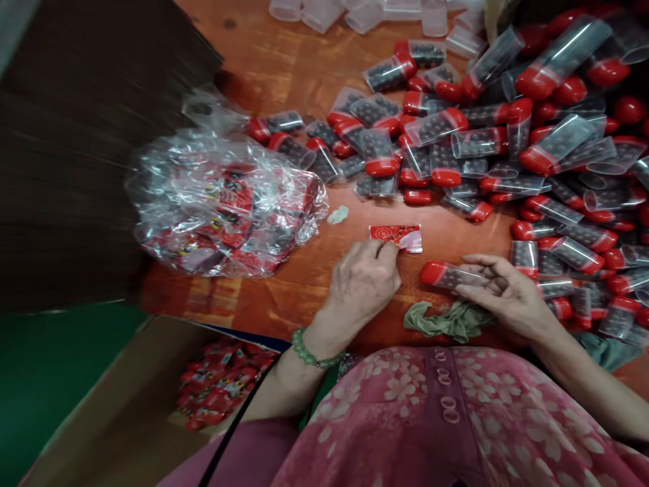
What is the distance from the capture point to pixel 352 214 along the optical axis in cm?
30.8

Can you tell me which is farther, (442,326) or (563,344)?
(442,326)

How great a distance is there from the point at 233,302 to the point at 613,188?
51.8cm

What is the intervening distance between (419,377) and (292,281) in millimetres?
216

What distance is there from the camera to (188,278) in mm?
386

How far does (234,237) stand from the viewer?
331 mm

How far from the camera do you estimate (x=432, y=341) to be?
268 mm

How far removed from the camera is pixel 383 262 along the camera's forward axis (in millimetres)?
218

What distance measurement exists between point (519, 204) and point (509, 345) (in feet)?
0.859

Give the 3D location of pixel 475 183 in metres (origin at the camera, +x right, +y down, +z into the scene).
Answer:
(0.189, -0.107, 0.239)

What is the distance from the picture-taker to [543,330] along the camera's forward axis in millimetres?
144

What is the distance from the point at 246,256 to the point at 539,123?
40.8 cm

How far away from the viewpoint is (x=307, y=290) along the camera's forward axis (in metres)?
0.327

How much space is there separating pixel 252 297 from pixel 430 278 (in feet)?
0.807

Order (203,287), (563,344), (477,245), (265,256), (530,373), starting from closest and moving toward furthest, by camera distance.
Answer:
(563,344) < (530,373) < (477,245) < (265,256) < (203,287)

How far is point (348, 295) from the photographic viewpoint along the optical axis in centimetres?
22.8

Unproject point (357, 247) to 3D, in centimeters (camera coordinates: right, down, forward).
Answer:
(3.5, 0.5, 24.9)

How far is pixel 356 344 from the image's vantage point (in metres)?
0.307

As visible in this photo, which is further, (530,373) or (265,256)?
(265,256)

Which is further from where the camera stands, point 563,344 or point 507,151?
point 507,151

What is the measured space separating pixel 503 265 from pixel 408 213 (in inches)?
5.99

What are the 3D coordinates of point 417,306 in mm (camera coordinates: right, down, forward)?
(118, 112, 270)

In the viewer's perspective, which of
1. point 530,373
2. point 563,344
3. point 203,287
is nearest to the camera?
point 563,344
